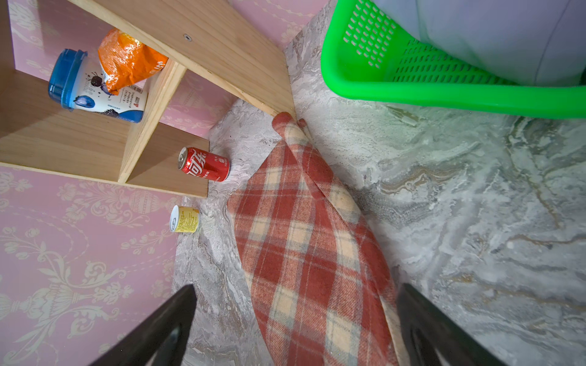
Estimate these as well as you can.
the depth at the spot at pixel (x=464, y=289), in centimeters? 19.1
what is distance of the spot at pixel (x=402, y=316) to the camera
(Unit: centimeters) 9.1
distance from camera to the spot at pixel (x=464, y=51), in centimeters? 19.1
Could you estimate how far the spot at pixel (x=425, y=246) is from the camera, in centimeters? 21.8
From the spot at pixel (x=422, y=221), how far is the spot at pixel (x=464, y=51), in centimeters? 15.9
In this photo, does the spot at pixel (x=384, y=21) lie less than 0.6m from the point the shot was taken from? Yep
